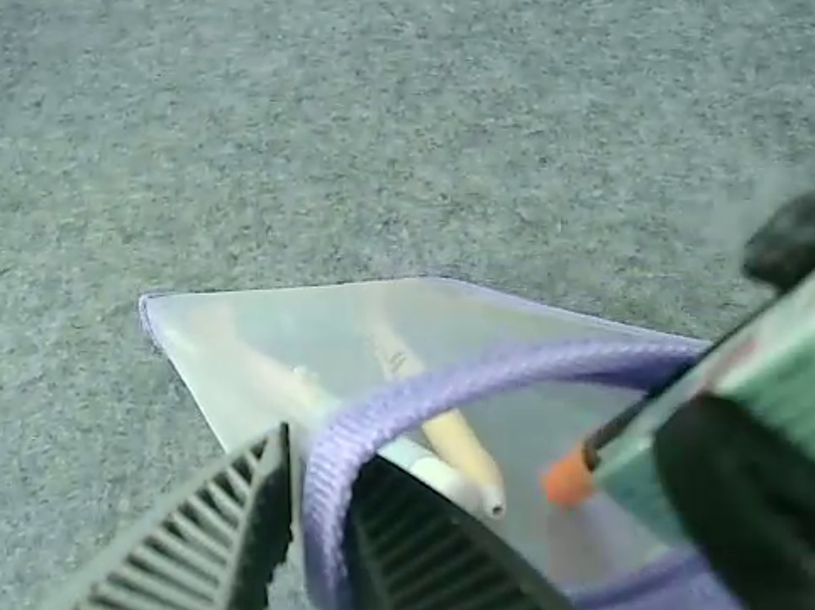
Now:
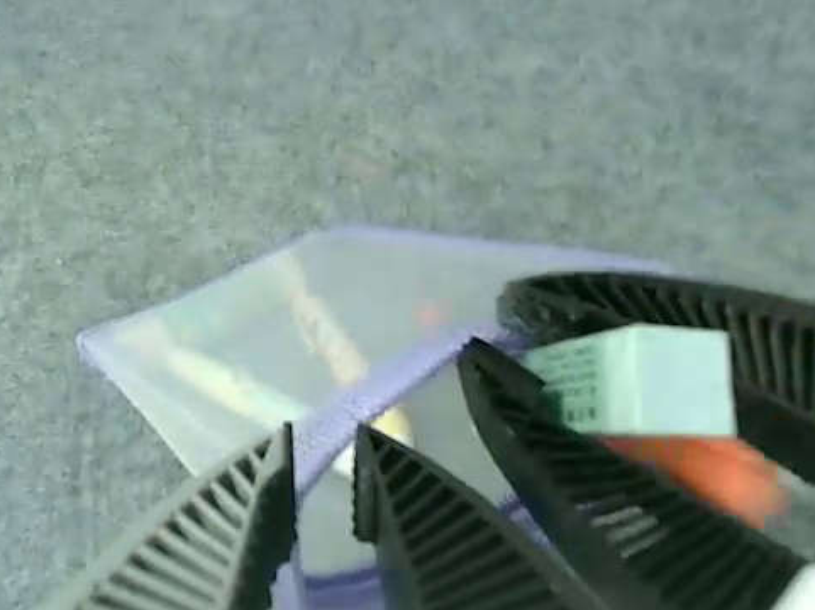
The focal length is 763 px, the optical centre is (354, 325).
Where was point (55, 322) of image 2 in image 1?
[92, 380]
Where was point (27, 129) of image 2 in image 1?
[71, 189]
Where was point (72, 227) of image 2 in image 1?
[112, 283]
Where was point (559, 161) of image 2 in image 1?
[621, 195]
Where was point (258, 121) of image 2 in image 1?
[301, 170]
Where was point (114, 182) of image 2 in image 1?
[155, 236]
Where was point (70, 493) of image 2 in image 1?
hidden
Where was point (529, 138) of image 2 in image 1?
[587, 173]
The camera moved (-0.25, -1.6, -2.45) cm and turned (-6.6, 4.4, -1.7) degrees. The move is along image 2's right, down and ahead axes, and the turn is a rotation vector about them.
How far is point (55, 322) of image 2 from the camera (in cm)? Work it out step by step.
Match in image 1: (92, 380)
Lens distortion: small
Without the rotation = (92, 380) rotated by (6.6, -4.4, 1.7) degrees = (25, 283)
Disparity in y = 283 - 322 = -39 px
Pixels from centre = 283 - 325 = -42 px
Depth = (focal length * move down - pixels from centre * move ahead) / disparity = (763 * (-1.6) - (-42) * (-2.45)) / (-39) = (-1220.8 - 102.9) / (-39) = -1323.7 / (-39) = 33.9 cm
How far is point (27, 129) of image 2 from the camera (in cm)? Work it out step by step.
Match in image 1: (71, 189)
Lens distortion: small
Without the rotation = (71, 189) rotated by (6.6, -4.4, 1.7) degrees = (-1, 80)
Disparity in y = 80 - 129 = -49 px
Pixels from centre = 80 - 325 = -245 px
Depth = (focal length * move down - pixels from centre * move ahead) / disparity = (763 * (-1.6) - (-245) * (-2.45)) / (-49) = (-1220.8 - 600.25) / (-49) = -1821.05 / (-49) = 37.2 cm
